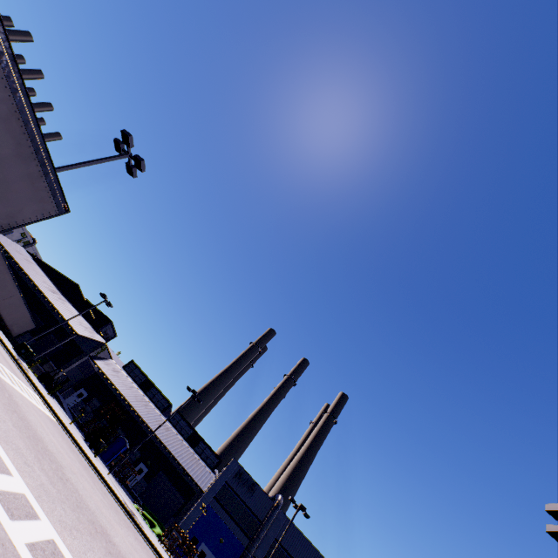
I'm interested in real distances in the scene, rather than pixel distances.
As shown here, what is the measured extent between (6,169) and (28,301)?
49.5 metres

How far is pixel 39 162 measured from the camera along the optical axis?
17.7ft

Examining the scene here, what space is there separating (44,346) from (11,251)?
49.2ft

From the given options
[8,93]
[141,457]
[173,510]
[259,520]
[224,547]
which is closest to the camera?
[8,93]

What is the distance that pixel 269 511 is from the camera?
106 ft

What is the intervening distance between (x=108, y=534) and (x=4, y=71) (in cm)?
1678

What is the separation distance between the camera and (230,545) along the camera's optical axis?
30.3 m

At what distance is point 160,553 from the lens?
1992 centimetres

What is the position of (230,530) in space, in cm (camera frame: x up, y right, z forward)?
(-2798, -538, 3103)

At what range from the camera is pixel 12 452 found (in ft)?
28.8

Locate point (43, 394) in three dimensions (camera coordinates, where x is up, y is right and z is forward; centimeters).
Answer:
(-987, -2016, 2384)

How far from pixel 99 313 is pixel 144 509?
2754 centimetres

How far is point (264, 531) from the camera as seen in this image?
101ft

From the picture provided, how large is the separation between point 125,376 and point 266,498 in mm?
27336

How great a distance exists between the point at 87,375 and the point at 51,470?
125ft

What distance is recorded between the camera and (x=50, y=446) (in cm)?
1402

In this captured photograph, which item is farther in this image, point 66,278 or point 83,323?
point 66,278

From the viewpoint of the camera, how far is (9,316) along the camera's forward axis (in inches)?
1399

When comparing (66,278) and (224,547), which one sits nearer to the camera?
(224,547)

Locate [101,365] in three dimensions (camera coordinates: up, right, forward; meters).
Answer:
(-12.37, -25.30, 39.78)

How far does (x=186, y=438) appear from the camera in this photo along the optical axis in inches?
1734

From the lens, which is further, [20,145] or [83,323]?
[83,323]

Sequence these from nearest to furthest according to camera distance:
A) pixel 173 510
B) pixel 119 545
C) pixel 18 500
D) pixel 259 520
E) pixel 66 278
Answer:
pixel 18 500
pixel 119 545
pixel 259 520
pixel 173 510
pixel 66 278
